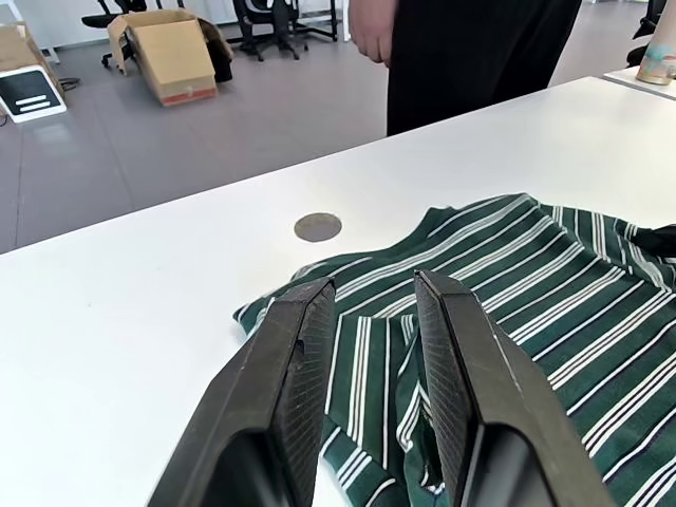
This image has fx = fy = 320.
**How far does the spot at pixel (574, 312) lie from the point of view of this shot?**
9.3 in.

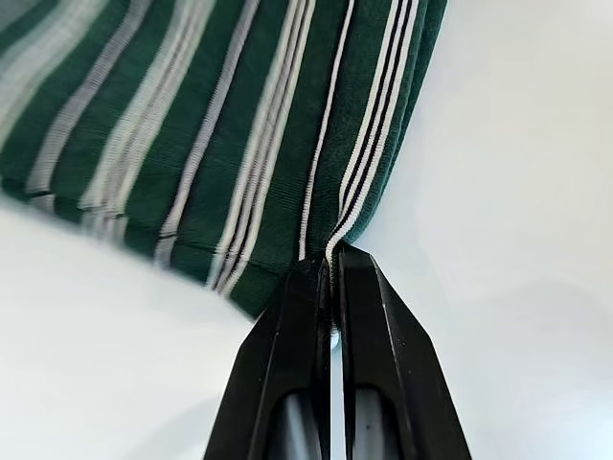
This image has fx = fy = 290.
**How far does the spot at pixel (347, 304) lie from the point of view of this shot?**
2.6 in.

